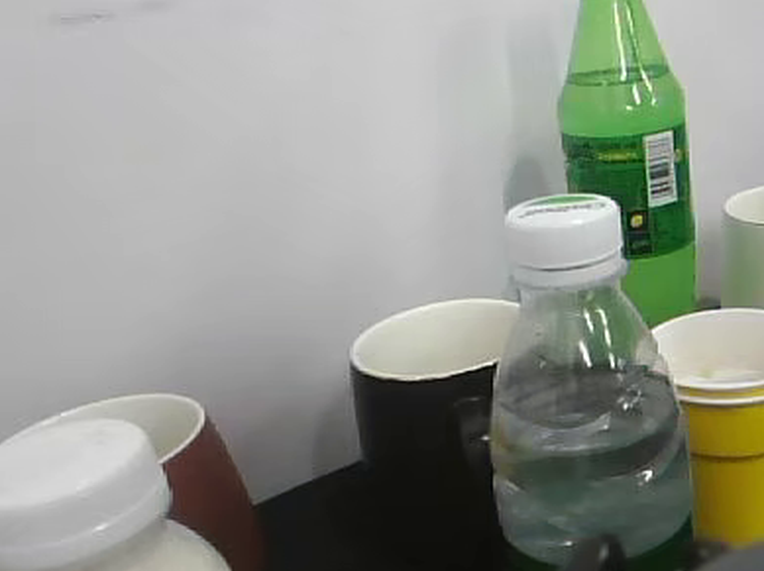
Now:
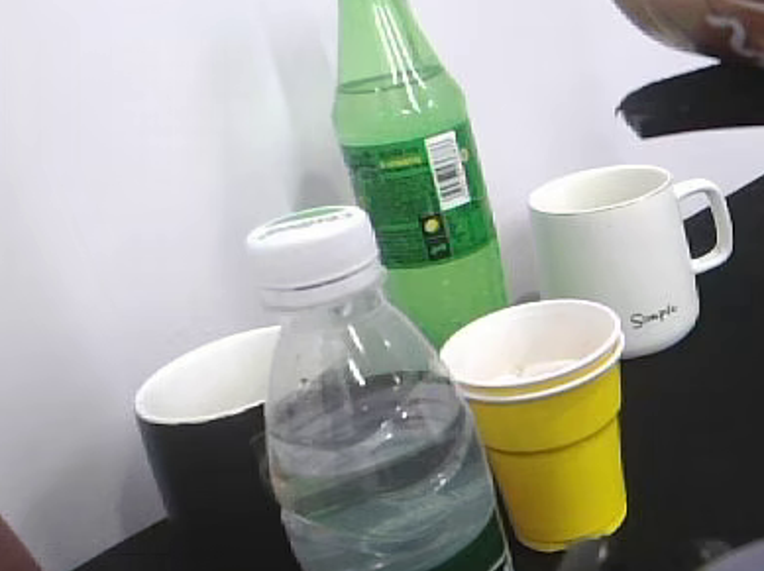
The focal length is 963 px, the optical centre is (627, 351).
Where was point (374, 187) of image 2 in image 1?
[588, 177]
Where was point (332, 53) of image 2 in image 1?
[565, 44]
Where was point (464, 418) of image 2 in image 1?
[677, 418]
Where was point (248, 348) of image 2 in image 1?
[454, 316]
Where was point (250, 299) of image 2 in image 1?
[454, 269]
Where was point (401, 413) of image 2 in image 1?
[623, 404]
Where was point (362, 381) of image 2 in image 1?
[589, 366]
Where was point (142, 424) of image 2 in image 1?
[354, 374]
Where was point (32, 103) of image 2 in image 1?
[296, 64]
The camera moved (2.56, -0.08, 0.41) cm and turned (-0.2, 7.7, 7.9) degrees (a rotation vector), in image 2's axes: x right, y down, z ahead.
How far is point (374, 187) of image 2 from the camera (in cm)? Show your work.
Match in image 1: (588, 177)
Lens distortion: small
With the camera's turn undone = (588, 177) rotated by (0.2, -7.7, -7.9) degrees = (433, 187)
Disparity in x = 433 - 374 = 59 px
Pixels from centre = 433 - 627 = -194 px
Depth = (focal length · move right - pixels from centre · move ahead) / disparity = (963 · 2.56 - (-194) · 0.41) / 59 = (2465.28 - (-79.54)) / 59 = 2544.82 / 59 = 43.1 cm
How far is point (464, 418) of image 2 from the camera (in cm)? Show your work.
Match in image 1: (677, 418)
Lens distortion: small
With the camera's turn undone = (677, 418) rotated by (0.2, -7.7, -7.9) degrees = (556, 416)
Disparity in x = 556 - 464 = 92 px
Pixels from centre = 556 - 627 = -71 px
Depth = (focal length · move right - pixels from centre · move ahead) / disparity = (963 · 2.56 - (-71) · 0.41) / 92 = (2465.28 - (-29.11)) / 92 = 2494.39 / 92 = 27.1 cm
